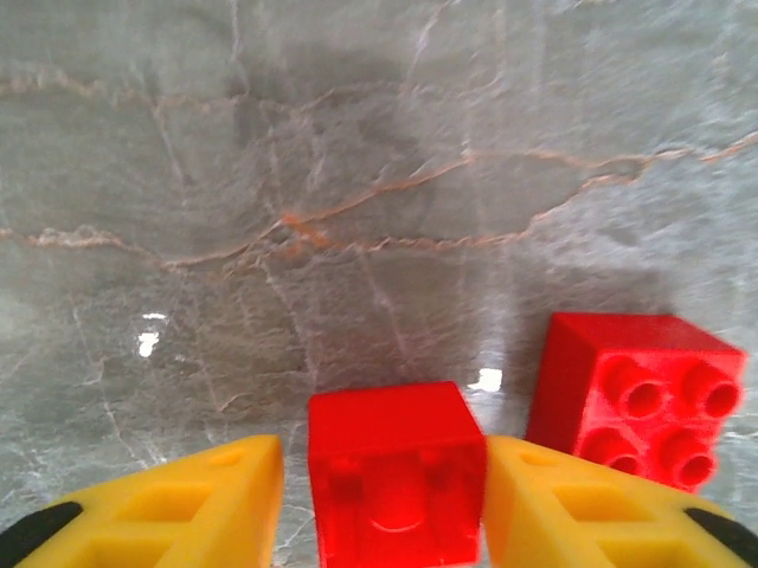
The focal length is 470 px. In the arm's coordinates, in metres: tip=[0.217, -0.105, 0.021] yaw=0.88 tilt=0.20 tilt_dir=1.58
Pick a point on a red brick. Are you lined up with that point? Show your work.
Red brick: at (397, 472)
Going straight down, the gripper lands at: (379, 457)
Error right in the picture ≈ 0.002 m
Error up in the picture ≈ 0.004 m
Picture right, in the arm's axes = (cos(yaw), sin(yaw)) = (cos(0.88), sin(0.88)) = (0.637, 0.771)
Picture up, in the arm's axes = (-sin(yaw), cos(yaw)) = (-0.771, 0.637)
Move = error right × picture right + error up × picture up = 0.002 × (0.637, 0.771) + 0.004 × (-0.771, 0.637) = (-0.002, 0.004) m
Target = tip + move = (0.217, -0.105) + (-0.002, 0.004) = (0.215, -0.101) m
Length of the move = √((-0.002)² + 0.004²) = 0.004 m
Lined up (within 0.02 m)? 0.004 < 0.02, so yes
